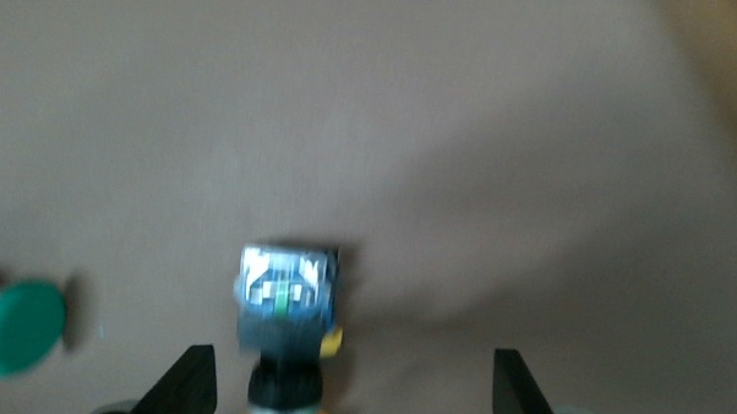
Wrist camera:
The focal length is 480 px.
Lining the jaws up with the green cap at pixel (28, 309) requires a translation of 14.1 cm to the left and 0.4 cm up.
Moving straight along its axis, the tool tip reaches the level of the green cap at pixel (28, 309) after 3.6 cm.
